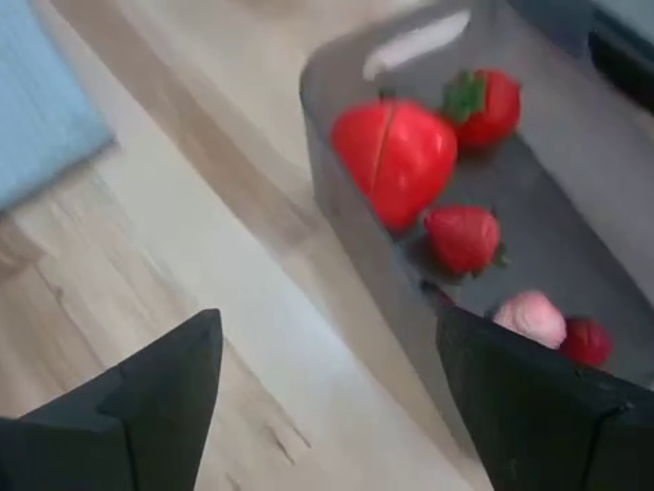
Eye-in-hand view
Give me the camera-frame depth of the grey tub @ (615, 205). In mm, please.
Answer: Approximately 243 mm.
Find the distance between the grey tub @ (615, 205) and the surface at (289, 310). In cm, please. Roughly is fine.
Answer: They're about 18 cm apart.
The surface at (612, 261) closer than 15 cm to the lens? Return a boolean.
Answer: False
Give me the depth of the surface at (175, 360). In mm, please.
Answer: Maybe 74 mm.
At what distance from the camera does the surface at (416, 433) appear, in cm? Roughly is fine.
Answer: It's about 21 cm away.
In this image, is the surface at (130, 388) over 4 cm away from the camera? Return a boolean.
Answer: True
